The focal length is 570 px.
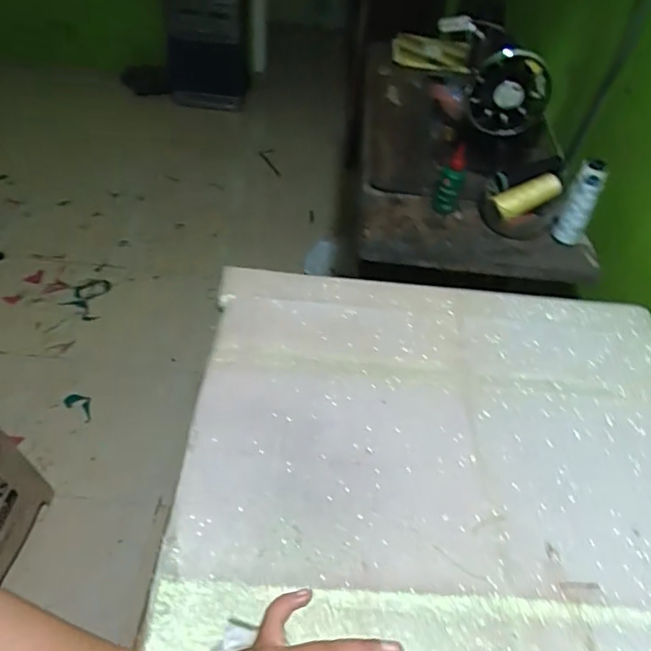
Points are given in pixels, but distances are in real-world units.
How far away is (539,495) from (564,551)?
2.43 inches

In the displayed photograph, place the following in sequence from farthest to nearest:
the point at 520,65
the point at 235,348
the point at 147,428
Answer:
the point at 147,428 → the point at 520,65 → the point at 235,348

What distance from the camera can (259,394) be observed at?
2.177ft

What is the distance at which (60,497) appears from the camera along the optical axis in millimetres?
1310

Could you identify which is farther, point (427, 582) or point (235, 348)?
point (235, 348)

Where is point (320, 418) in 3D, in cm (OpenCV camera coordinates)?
(-0.5, 10.8, 65.4)

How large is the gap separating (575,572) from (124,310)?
150.5 centimetres

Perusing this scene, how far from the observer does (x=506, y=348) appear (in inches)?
29.10

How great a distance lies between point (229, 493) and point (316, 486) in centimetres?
9.0

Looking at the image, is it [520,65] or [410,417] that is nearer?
[410,417]

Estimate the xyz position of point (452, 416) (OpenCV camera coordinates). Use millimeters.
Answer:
(150, 107, 666)

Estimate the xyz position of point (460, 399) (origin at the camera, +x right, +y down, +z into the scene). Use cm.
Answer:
(16.4, 9.0, 68.7)

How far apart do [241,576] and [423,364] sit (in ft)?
1.102

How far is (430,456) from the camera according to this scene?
629 millimetres

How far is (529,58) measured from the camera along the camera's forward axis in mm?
822

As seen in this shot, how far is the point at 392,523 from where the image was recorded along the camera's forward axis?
57.2 cm

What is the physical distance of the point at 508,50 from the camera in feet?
2.686

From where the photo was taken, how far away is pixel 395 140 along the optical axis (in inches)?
36.91

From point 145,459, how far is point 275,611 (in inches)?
44.80

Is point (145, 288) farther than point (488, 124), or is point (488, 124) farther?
point (145, 288)

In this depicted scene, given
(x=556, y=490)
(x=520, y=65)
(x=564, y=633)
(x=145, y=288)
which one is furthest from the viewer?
(x=145, y=288)

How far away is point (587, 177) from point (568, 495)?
1.572ft

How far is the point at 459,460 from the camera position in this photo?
0.629 m
